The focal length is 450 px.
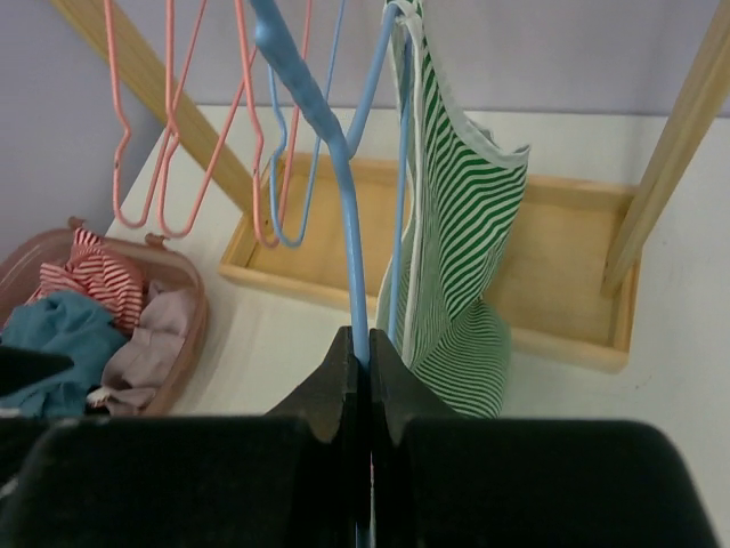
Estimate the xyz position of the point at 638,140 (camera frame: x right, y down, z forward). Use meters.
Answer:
(0.396, -0.203, 0.651)

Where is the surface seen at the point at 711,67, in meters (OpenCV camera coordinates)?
(0.206, -0.127, 0.267)

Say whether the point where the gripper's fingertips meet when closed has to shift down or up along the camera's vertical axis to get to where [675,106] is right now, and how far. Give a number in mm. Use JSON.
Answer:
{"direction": "up", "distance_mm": 148}

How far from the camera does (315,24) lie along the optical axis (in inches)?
26.79

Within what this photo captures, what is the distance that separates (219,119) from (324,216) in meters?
0.376

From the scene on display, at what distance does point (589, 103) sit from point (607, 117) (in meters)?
0.036

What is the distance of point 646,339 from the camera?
537 millimetres

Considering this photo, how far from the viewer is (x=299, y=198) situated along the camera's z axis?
768 millimetres

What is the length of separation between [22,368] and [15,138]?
1.717 ft

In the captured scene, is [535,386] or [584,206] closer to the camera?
[535,386]

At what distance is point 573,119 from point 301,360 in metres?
0.559

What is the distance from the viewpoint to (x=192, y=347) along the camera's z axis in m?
0.610

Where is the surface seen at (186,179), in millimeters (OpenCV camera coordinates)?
(-359, -194, 871)

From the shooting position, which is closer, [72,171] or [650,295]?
[650,295]

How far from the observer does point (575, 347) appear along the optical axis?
1.663 ft

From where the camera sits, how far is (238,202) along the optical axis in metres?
0.667

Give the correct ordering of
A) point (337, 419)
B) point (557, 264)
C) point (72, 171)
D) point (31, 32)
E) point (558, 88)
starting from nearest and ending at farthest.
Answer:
point (337, 419) < point (557, 264) < point (558, 88) < point (31, 32) < point (72, 171)

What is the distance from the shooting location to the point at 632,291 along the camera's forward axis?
51.4 cm

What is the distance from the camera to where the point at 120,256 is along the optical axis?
2.214 feet

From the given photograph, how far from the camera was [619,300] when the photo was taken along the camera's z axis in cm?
52.1

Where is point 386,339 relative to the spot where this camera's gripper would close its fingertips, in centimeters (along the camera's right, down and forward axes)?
(0.7, -0.2, -2.0)

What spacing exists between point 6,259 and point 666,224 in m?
1.019

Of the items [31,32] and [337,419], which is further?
[31,32]

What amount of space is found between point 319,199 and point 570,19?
43.8 cm

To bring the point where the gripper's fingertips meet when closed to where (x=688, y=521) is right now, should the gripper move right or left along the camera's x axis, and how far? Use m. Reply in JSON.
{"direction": "right", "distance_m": 0.023}

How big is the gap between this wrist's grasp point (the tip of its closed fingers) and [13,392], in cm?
43.9

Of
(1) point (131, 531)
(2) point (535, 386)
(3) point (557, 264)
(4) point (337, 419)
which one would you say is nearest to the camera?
(1) point (131, 531)
